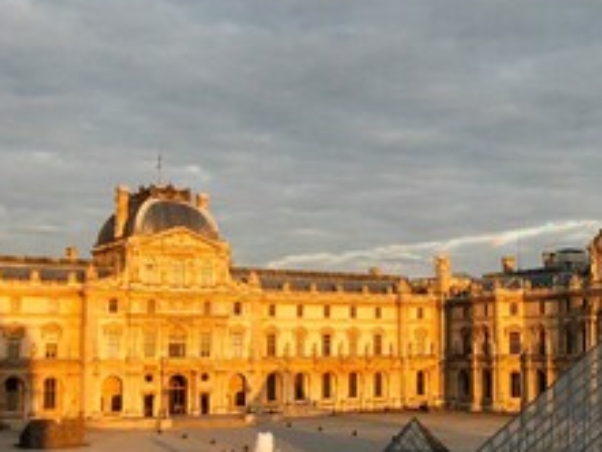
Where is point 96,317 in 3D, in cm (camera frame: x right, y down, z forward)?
(-1213, 562, 6249)

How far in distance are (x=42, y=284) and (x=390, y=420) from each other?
899 inches

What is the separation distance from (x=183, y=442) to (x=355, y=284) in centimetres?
2849

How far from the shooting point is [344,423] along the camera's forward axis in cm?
6040

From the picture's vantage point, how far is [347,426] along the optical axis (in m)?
58.1

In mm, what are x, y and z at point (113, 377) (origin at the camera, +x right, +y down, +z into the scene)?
(-11266, 9374, 62870)

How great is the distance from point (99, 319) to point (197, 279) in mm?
6707

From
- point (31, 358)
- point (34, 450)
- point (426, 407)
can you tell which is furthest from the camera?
point (426, 407)

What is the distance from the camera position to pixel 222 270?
66561 mm

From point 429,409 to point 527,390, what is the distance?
8.95m

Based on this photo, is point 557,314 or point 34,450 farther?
point 557,314

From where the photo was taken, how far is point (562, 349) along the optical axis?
64.1 m

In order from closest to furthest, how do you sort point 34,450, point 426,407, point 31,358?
1. point 34,450
2. point 31,358
3. point 426,407

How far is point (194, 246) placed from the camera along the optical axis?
2572 inches

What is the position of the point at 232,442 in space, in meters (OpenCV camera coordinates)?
(-3.17, 10.63, 48.71)

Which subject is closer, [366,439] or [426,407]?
[366,439]

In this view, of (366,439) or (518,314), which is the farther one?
(518,314)

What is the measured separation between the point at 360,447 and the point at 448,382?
30988 mm

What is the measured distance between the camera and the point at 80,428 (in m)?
48.9

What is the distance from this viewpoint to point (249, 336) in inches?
2647

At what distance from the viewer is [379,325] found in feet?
241

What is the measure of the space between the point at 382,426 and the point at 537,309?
15.9m

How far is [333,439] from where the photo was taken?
162ft
